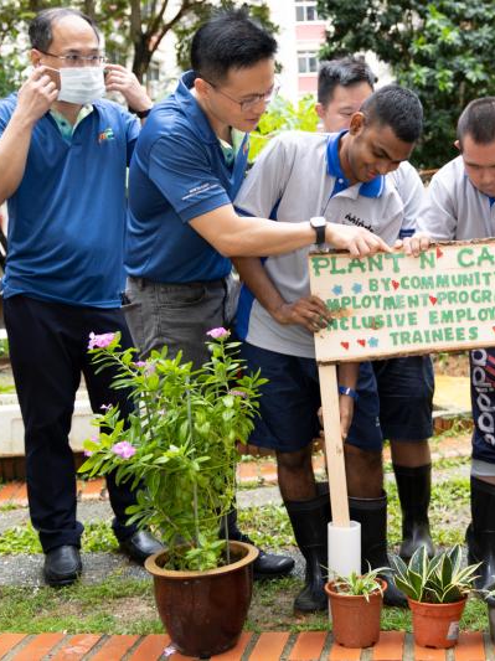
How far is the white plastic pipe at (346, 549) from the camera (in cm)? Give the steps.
Edges: (348, 521), (349, 577)
Real size ≈ 18.5 cm
Size in the image = √((349 - 348)² + (577 - 521)²) = 56 px
Focal length ≈ 960 px
Distance = focal length · real size / size in the image = 960 · 18.5 / 56 = 317.1 cm
